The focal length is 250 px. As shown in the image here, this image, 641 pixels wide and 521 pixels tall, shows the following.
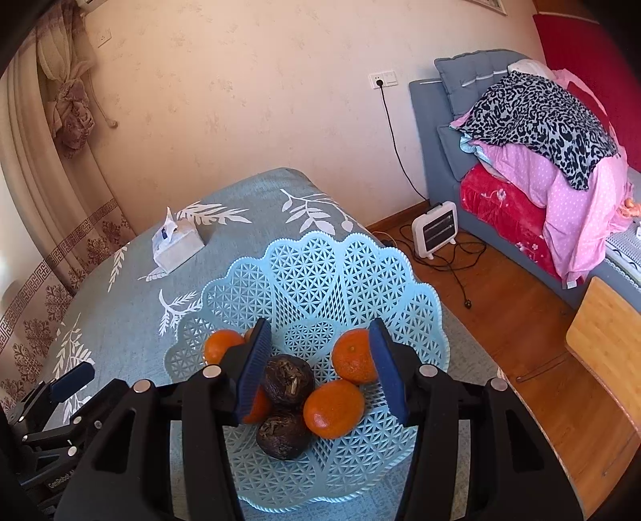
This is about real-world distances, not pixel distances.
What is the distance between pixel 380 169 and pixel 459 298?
0.828 metres

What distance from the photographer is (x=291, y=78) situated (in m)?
0.928

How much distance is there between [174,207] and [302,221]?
1.008 metres

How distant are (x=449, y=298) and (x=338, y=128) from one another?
100.0cm

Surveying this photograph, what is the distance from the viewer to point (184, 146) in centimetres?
94.0

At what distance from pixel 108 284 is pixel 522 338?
4.706 ft

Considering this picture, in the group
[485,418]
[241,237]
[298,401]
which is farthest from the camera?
[241,237]

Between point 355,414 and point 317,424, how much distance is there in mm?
24

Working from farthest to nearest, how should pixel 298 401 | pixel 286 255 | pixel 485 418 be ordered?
pixel 286 255 → pixel 298 401 → pixel 485 418

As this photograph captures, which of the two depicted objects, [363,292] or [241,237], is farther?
[241,237]

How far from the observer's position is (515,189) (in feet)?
2.720

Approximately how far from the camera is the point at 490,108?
849mm

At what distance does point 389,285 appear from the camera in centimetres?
17.9

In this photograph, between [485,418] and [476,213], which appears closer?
[485,418]

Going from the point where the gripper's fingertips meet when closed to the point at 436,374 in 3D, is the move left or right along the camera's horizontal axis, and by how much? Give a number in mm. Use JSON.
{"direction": "right", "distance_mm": 40}

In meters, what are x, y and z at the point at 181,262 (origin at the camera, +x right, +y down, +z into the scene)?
(-0.242, -0.002, 0.393)

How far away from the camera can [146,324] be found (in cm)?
29.7

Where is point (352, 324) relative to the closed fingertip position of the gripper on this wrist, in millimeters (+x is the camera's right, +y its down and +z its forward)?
(29, 15, 72)

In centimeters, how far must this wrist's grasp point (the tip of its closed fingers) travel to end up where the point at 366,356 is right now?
4.1

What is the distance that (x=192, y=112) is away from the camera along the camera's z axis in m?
0.871

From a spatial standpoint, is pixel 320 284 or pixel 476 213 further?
pixel 476 213

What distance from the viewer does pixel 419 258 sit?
1261 mm

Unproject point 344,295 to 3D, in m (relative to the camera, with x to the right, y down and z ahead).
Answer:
(0.024, 0.028, 0.212)

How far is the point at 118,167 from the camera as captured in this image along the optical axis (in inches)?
33.43

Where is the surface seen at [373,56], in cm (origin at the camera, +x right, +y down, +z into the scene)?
(29.8, -110.6, 94.7)

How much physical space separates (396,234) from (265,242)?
1.263m

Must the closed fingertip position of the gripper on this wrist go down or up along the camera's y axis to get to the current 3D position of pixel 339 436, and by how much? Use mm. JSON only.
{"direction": "down", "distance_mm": 70}
